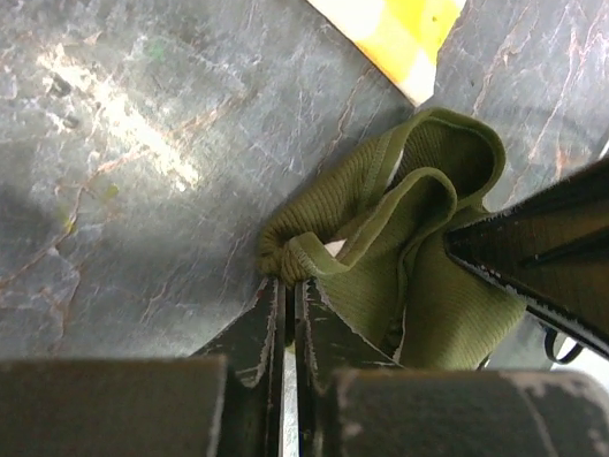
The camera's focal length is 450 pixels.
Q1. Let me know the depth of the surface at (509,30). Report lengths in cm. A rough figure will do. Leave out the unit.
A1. 21

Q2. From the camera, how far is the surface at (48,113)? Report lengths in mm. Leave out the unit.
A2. 96

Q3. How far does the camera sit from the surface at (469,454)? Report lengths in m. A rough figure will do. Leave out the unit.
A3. 0.03

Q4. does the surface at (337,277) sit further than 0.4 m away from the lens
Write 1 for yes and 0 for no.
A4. 0

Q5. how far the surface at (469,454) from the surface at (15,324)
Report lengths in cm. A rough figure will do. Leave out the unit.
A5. 11

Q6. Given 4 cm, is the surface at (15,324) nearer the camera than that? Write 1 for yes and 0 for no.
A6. 0

